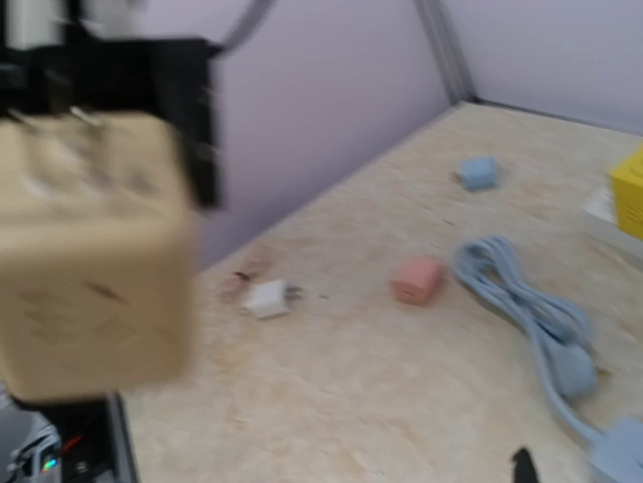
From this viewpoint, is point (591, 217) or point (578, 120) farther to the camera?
point (578, 120)

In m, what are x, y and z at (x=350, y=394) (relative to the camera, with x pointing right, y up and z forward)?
(0.031, -0.139, 0.454)

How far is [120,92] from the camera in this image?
177 mm

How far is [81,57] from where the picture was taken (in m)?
0.167

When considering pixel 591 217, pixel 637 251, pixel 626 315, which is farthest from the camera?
pixel 591 217

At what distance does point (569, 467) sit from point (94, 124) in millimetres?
349

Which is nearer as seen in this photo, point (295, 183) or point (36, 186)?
point (36, 186)

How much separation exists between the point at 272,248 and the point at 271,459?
0.359 m

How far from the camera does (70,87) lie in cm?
17.0

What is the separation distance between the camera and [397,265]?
1.904 ft

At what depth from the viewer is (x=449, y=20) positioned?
82.3 cm

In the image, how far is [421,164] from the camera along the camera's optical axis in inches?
29.66

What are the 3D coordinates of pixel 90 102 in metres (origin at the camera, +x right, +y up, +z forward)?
(-0.082, 0.051, 0.175)

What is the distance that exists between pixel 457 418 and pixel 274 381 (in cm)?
19.6

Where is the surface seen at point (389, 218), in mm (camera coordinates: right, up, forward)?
(95, 30, 668)

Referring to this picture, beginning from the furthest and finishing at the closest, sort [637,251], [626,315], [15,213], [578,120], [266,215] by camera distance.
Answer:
[266,215]
[578,120]
[637,251]
[626,315]
[15,213]

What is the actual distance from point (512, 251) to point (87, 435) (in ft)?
1.658

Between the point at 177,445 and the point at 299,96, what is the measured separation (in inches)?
21.19

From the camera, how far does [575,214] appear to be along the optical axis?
0.516 m

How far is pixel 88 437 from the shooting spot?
21.10 inches

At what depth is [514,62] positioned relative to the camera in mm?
745

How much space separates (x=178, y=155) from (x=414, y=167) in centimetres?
65.8

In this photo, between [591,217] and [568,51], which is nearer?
[591,217]
